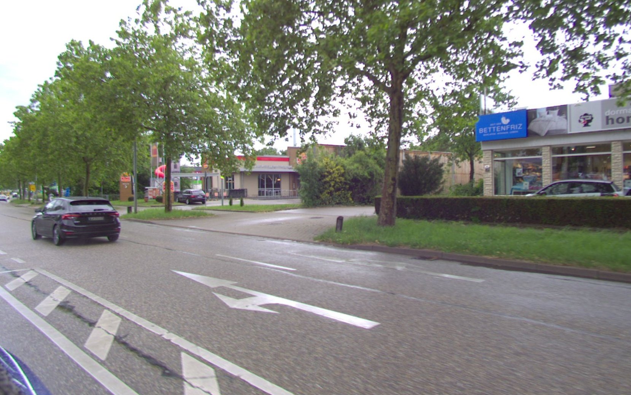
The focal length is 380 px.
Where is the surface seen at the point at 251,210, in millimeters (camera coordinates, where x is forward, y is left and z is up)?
(25355, 4270, -835)

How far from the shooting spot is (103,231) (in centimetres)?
1078

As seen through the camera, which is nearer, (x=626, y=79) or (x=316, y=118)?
(x=626, y=79)

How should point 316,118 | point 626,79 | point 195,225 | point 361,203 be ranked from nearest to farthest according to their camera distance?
point 626,79 < point 316,118 < point 195,225 < point 361,203

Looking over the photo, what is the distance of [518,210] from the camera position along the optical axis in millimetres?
13237

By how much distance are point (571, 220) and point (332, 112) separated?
33.7ft

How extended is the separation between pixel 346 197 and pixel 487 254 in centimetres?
2040

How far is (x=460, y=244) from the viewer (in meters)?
9.00

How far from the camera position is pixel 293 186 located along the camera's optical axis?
52.6 metres

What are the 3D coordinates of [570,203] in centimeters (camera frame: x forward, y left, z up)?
(1205, -820, -18)

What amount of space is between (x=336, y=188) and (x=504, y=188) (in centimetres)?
1134

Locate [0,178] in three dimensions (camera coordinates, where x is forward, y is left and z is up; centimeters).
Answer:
(7716, 6290, 369)

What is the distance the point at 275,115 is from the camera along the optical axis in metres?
15.5

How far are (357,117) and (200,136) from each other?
9.89m

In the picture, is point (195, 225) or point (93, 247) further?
point (195, 225)

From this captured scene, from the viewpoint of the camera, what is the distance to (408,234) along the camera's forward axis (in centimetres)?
1097

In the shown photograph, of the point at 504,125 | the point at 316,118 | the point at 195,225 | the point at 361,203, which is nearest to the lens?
the point at 316,118

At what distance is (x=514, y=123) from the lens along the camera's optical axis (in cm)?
2059

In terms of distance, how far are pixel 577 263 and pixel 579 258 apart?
5.8 inches

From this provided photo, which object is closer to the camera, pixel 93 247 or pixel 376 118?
pixel 93 247

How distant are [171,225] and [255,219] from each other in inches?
165

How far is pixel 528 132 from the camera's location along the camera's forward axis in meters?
20.2

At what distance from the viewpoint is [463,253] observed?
28.4ft
